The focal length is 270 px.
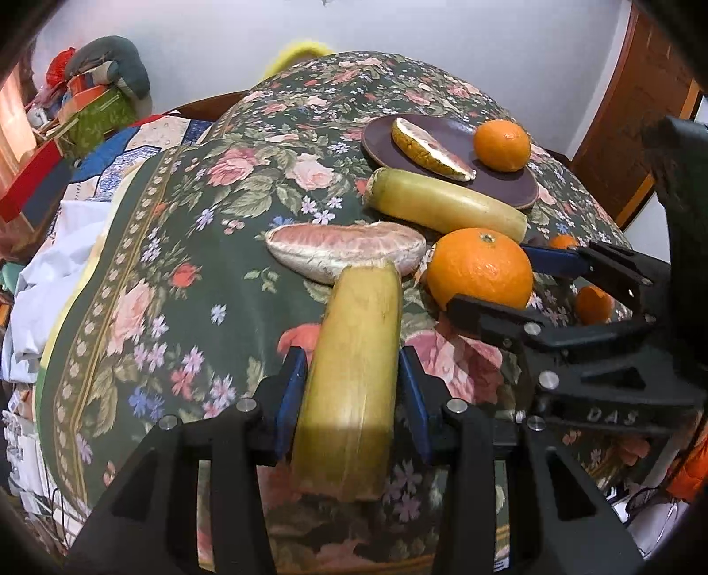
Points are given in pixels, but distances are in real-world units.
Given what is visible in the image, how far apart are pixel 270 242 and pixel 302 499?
0.439 ft

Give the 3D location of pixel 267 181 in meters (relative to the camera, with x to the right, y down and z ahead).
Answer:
(-0.065, -0.078, 0.187)

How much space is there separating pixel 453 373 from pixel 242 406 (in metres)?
0.099

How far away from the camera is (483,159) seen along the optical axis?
0.246 meters

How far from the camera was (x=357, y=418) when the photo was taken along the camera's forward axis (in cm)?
8.5

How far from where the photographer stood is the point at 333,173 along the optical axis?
21.1cm

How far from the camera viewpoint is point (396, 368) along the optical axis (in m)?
0.105

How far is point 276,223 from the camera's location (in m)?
0.170

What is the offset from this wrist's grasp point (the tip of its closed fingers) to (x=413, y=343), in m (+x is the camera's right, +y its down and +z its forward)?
(0.030, -0.006, 0.003)

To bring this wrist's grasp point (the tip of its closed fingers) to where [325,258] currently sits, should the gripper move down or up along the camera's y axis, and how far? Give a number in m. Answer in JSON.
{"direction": "up", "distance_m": 0.049}

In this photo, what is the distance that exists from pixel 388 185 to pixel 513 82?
181.9 centimetres

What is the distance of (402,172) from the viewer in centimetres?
17.2

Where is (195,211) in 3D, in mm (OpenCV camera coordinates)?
(-120, -56, 176)

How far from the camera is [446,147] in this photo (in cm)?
27.1

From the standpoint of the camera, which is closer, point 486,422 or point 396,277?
point 486,422

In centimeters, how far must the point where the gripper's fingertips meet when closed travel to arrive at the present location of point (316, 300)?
3.5

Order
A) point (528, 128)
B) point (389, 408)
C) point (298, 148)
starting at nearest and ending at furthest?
point (389, 408) < point (298, 148) < point (528, 128)

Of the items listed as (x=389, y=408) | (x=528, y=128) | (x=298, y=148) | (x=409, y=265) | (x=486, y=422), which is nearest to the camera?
(x=486, y=422)

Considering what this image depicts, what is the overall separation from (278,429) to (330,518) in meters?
0.057

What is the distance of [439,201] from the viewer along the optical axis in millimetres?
164

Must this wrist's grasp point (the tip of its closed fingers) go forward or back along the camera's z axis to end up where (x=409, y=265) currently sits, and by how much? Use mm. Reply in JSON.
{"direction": "forward", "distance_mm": 23}

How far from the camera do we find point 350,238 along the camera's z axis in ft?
0.489

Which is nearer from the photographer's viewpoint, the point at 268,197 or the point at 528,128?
the point at 268,197

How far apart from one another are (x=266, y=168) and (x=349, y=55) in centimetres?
50.3

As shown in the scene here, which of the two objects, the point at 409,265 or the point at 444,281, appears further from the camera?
the point at 409,265

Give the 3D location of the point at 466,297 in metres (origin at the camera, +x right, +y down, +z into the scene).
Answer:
(0.052, 0.005, 0.119)

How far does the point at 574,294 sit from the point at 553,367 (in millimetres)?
149
